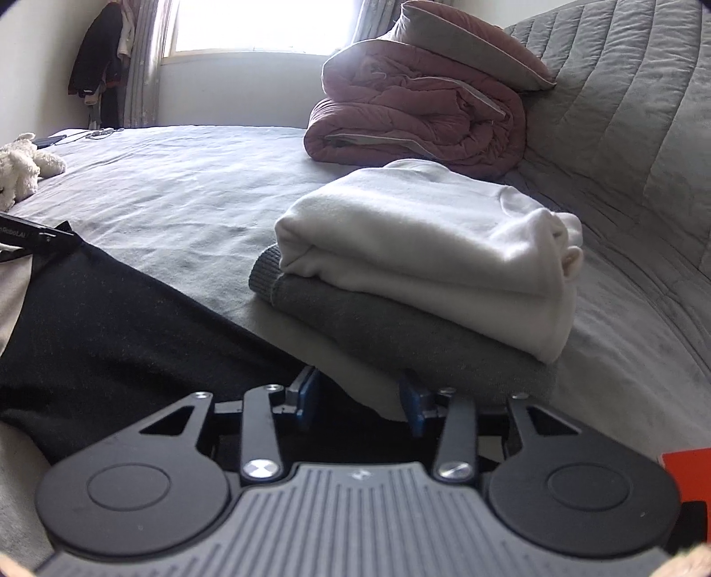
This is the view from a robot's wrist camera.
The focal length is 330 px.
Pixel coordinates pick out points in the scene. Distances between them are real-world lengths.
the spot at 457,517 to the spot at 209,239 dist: 29 centimeters
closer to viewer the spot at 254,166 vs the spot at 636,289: the spot at 636,289
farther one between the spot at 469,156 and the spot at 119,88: the spot at 119,88
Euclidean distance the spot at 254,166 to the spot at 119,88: 235 centimeters
